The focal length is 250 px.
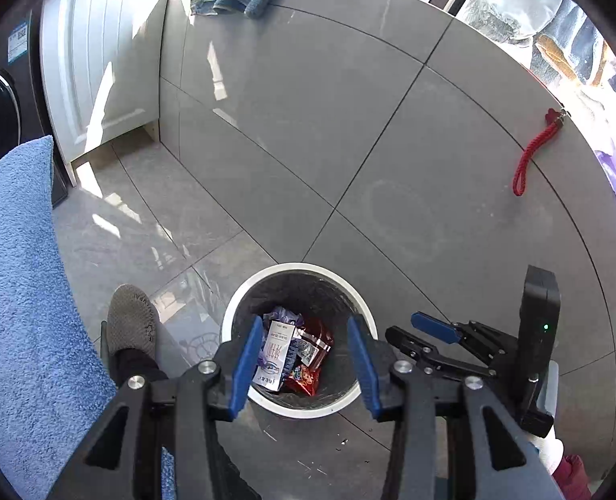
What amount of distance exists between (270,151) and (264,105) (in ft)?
0.329

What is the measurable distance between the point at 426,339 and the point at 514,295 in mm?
235

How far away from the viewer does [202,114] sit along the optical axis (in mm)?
552

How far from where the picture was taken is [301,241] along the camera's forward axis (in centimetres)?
57.9

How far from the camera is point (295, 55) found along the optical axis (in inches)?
12.14

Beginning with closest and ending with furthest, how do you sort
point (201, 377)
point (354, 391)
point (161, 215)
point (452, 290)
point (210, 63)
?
point (201, 377)
point (354, 391)
point (452, 290)
point (210, 63)
point (161, 215)

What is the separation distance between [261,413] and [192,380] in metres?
0.540

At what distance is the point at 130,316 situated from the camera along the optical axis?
417mm

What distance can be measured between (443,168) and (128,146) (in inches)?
42.75

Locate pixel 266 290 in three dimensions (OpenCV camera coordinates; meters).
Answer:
(-0.071, 0.069, 0.413)

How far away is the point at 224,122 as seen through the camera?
515 mm

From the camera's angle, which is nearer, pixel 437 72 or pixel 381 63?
pixel 437 72

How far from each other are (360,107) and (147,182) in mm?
741

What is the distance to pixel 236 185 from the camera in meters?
0.630

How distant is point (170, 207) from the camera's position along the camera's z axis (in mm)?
688

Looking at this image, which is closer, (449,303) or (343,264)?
(449,303)

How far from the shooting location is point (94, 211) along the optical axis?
0.576 meters

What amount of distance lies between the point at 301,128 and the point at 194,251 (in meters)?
0.453

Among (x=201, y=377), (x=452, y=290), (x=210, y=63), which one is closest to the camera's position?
(x=201, y=377)

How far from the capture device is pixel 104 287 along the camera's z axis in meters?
0.493

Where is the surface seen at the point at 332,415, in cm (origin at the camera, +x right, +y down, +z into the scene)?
(6.5, 42.0, 52.5)

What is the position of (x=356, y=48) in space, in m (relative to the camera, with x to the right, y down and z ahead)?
(0.068, -0.278, 0.250)
